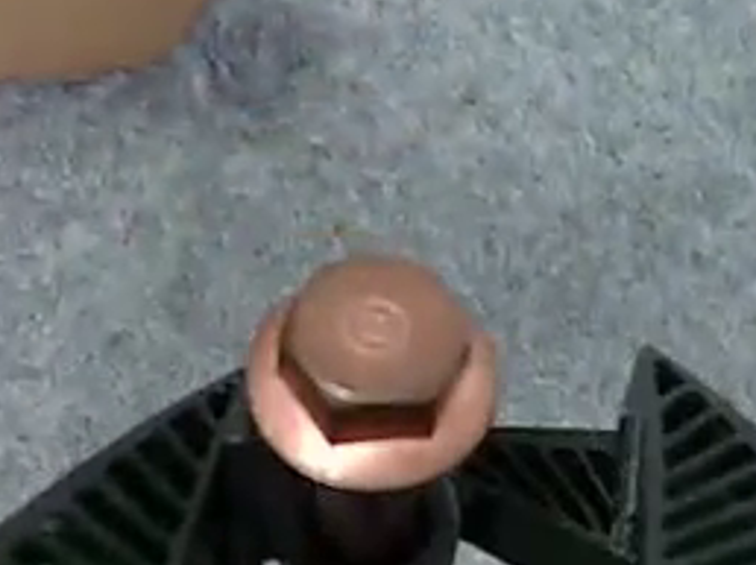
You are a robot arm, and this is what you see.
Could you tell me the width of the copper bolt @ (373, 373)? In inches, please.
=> 0.8 in
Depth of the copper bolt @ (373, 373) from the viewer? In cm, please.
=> 11.1 cm
